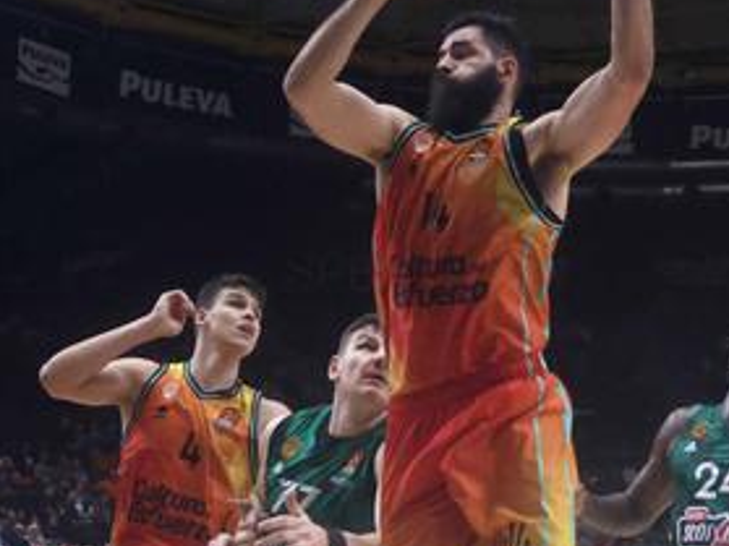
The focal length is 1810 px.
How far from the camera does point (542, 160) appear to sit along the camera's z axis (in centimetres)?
454

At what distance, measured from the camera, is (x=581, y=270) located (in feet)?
123

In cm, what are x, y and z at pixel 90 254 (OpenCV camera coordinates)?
(-512, -33, 3400)

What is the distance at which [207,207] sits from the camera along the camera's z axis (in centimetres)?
3402

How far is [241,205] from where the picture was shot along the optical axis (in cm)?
3430

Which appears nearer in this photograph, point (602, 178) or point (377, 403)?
point (377, 403)

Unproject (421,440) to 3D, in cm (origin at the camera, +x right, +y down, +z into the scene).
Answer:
(14, 42, 450)

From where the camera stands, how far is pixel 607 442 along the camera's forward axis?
35.5m

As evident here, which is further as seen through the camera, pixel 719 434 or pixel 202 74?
pixel 202 74

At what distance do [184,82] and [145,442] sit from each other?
80.0ft

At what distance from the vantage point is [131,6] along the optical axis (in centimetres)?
3035

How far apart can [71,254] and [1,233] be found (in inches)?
59.0

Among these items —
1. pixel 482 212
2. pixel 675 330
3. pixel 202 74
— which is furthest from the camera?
pixel 675 330

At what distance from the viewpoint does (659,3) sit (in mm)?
32889

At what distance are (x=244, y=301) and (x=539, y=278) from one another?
1.54 metres

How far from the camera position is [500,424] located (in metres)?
4.43

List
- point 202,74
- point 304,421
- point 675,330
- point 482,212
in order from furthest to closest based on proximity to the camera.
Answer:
point 675,330
point 202,74
point 304,421
point 482,212

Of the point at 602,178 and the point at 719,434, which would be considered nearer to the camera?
the point at 719,434

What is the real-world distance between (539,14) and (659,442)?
27866 millimetres

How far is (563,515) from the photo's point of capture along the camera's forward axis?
177 inches

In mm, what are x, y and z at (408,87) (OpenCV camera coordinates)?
(814, -3359, 33266)

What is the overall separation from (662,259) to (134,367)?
32.7m

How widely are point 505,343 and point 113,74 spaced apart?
82.6 ft
